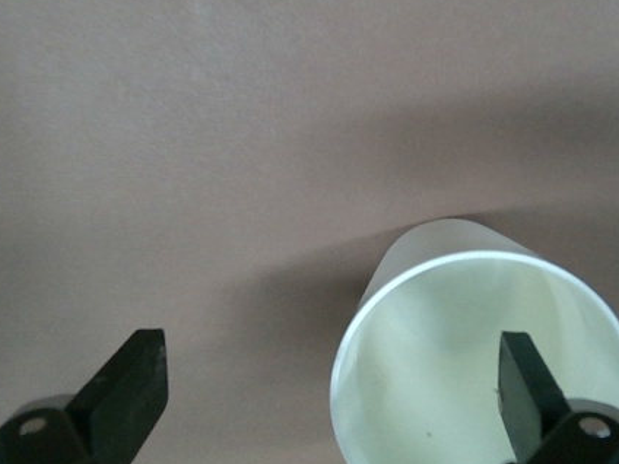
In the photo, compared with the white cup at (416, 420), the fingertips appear higher.
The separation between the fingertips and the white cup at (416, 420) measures 0.044m.
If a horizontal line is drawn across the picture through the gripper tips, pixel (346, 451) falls below it.
